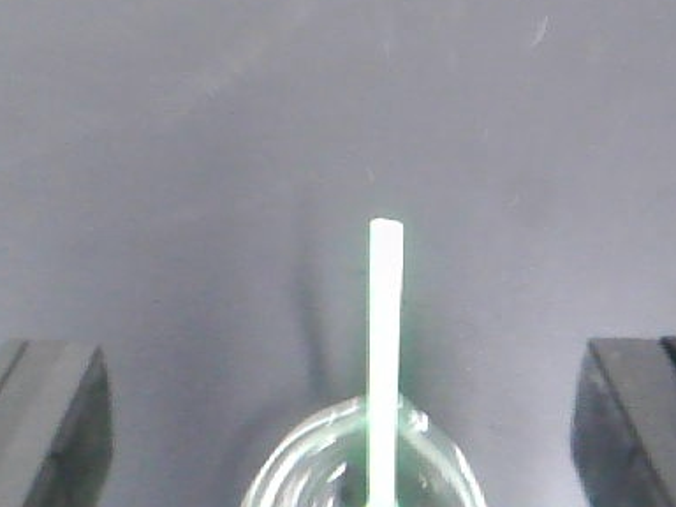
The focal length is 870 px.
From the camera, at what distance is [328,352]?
23.7 centimetres

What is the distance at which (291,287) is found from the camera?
242 millimetres

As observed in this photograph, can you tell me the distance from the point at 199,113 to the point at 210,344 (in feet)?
0.227

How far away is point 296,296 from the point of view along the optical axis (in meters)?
0.241

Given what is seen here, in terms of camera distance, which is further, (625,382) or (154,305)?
(154,305)

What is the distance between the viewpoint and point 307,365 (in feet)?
0.777

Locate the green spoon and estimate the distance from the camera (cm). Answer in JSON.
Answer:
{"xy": [384, 358], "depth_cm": 23.6}

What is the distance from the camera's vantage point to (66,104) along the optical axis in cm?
26.1

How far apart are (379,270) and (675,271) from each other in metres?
0.080

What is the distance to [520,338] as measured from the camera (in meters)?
0.235

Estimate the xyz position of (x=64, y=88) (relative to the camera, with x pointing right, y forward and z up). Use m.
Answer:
(-0.084, 0.263, 0.050)

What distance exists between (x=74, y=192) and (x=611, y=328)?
0.510 ft

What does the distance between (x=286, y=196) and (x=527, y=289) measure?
0.237 ft

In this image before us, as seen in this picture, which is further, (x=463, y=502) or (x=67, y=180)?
(x=67, y=180)

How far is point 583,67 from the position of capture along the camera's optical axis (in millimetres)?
253

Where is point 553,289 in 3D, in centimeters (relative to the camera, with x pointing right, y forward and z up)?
(5.9, 23.7, -1.0)

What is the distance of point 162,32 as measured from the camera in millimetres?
266

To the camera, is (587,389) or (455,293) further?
(455,293)
